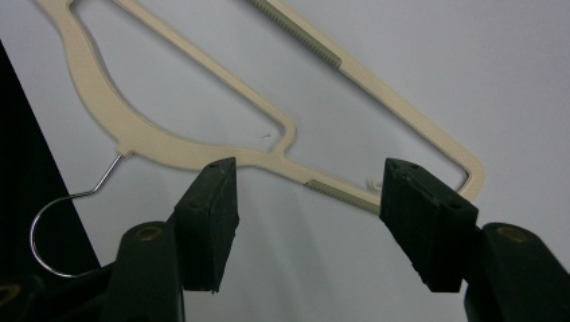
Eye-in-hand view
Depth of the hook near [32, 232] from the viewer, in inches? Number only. 6.4
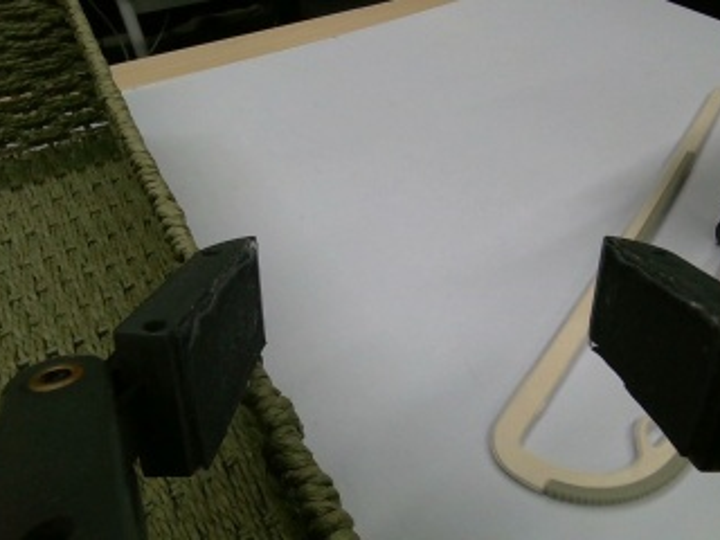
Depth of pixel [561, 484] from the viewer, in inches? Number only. 8.0
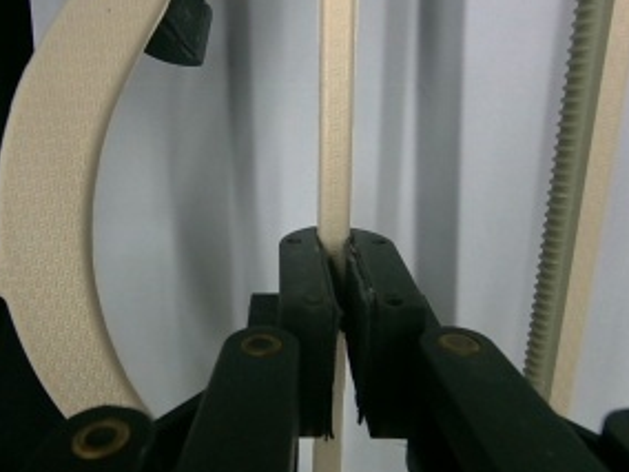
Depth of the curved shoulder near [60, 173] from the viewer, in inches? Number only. 3.2
